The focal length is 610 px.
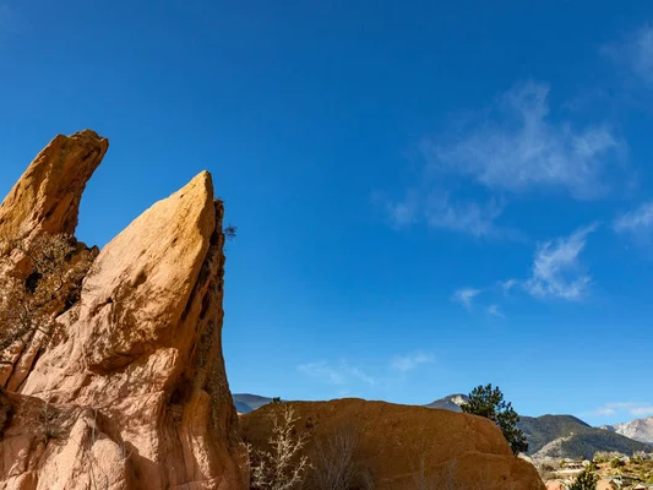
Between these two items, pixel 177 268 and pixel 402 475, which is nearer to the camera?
pixel 177 268

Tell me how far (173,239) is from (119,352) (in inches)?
163

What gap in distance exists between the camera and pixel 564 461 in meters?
77.6

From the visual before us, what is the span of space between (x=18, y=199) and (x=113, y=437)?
13845 millimetres

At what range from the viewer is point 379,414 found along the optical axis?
26.8 m

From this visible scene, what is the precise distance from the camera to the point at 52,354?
21547 millimetres

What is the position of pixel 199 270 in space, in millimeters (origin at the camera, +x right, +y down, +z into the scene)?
(-4316, 851, 20420)

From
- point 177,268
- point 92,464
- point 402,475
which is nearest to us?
point 92,464

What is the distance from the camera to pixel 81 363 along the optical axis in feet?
66.7

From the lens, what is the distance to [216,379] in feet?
73.2

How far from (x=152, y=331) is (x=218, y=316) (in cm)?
426

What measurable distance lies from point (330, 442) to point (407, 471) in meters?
3.31

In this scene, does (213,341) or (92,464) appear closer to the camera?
(92,464)

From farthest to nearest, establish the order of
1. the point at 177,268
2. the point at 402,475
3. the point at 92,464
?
the point at 402,475 → the point at 177,268 → the point at 92,464

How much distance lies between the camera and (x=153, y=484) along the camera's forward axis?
677 inches

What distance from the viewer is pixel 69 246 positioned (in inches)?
942

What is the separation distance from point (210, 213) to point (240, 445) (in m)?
8.30

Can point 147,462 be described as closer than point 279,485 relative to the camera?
Yes

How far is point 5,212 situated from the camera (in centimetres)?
2653

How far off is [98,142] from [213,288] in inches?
496

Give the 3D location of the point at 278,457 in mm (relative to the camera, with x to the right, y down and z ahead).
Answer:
(-1799, 7993, 22735)

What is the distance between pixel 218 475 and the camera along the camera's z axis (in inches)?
726

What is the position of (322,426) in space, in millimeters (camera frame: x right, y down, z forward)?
(-168, 8095, 26939)
